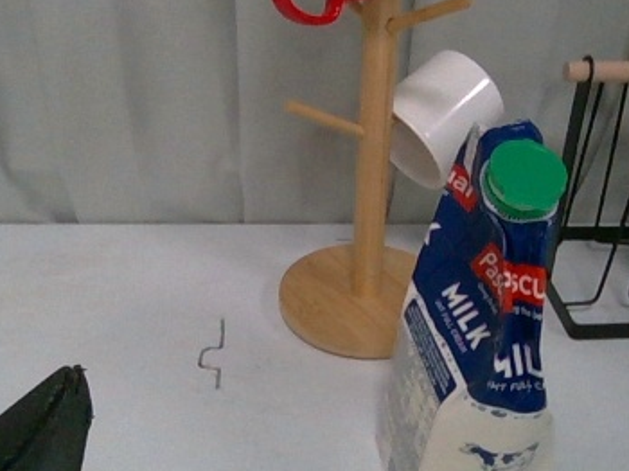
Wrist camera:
1. Would the cap near <525, 175> need to move right or left in this photo to end up aligned with the gripper?
left
2. Does 3 in of forward motion overshoot the cap near <525, 175>, in terms of where the gripper's fingertips end up? (Y/N)
N
